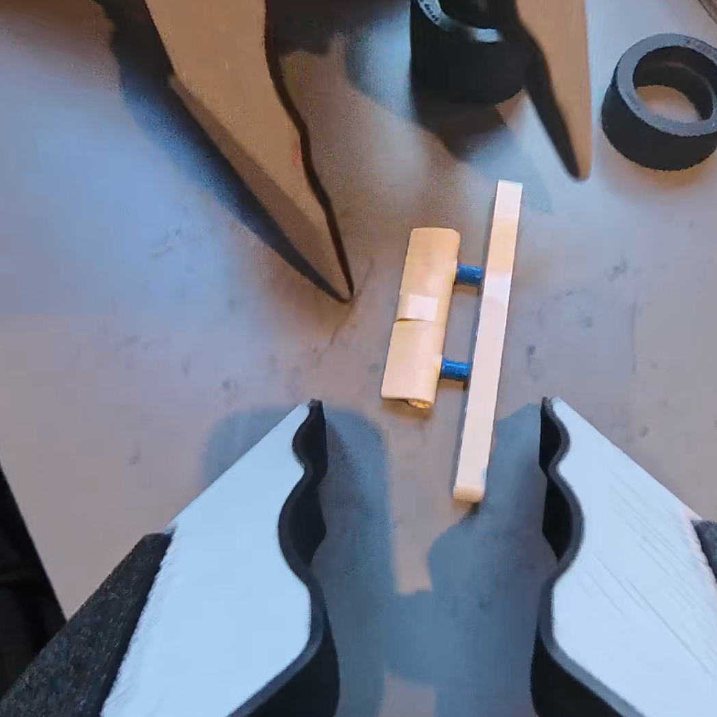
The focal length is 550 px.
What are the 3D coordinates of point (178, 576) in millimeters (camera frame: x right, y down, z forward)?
(-26, 34, 82)

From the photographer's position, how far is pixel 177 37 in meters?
0.138

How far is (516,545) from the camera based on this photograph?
5.52 inches

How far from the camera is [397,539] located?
0.144 m

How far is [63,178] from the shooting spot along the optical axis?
20.2 centimetres

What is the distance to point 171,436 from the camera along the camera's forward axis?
6.39 inches

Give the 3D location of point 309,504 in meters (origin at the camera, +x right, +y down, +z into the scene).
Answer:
(-0.009, 0.029, 0.103)

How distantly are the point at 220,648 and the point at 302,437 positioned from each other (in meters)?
0.057

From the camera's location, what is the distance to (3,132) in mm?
211

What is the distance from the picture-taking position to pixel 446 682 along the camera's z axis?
127mm

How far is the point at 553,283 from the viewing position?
0.174 m

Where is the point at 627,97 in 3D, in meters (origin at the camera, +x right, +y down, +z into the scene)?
(0.087, -0.080, 0.184)

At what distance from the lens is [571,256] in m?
0.178
